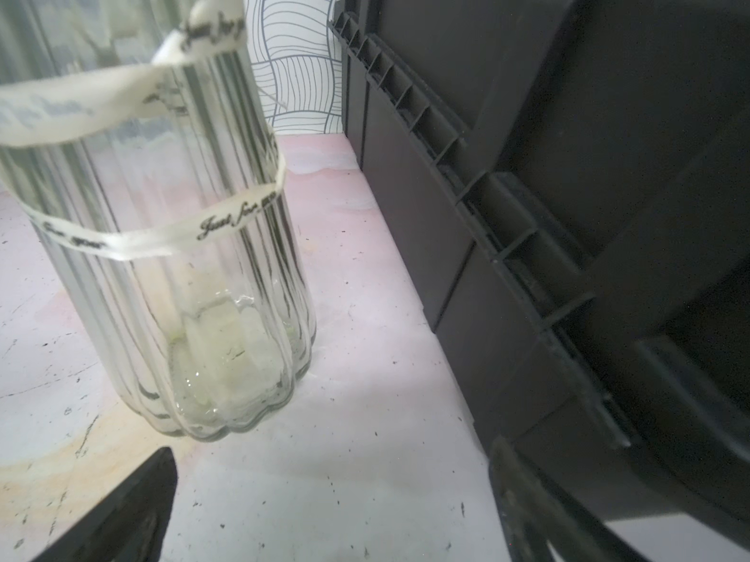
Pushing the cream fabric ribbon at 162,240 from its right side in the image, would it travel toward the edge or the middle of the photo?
the edge
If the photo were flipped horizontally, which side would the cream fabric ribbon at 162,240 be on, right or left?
right
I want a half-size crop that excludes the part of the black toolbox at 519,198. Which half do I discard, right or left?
right
